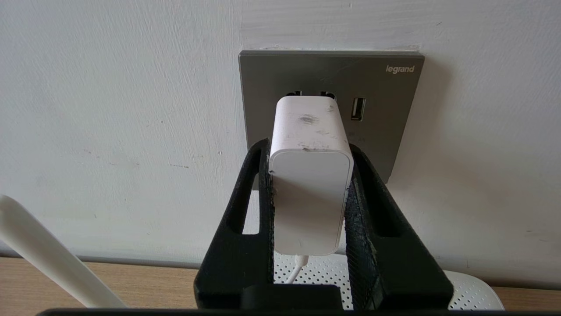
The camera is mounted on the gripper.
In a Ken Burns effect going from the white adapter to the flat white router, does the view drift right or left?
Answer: Right
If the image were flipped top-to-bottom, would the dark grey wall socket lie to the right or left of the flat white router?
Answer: Left
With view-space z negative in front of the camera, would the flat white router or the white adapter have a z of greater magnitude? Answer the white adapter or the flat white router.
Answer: The flat white router
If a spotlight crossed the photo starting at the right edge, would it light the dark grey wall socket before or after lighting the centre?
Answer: Before
